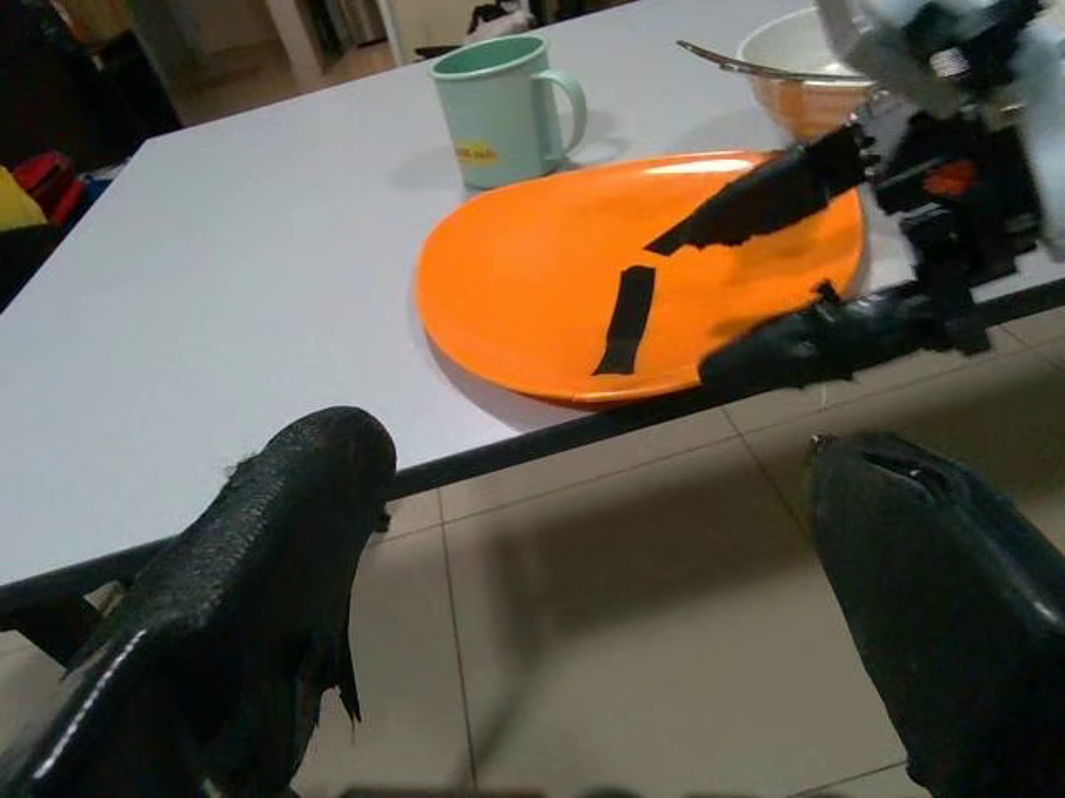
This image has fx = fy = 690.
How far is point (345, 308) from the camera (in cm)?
39.0
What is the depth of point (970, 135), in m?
0.18
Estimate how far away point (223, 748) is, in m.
0.06
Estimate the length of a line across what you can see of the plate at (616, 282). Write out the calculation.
Real span ≈ 20.4 cm
Edges: (423, 319), (862, 237)
Apparent span = √((862 − 423)² + (319 − 237)²) = 447 px
